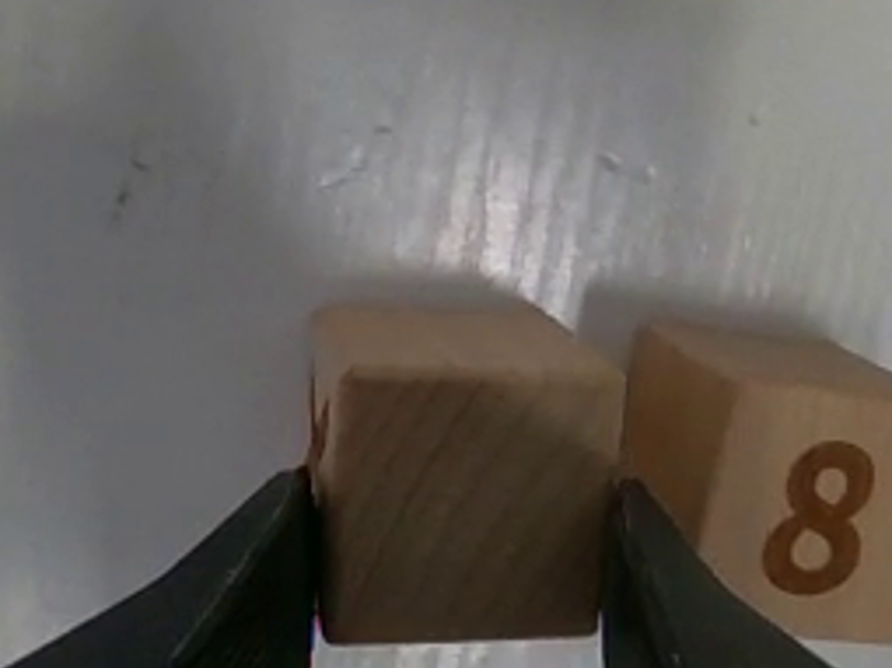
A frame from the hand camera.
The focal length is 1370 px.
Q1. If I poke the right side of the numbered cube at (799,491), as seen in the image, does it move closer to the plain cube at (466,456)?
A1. yes

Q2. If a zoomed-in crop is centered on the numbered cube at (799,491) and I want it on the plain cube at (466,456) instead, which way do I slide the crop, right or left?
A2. left

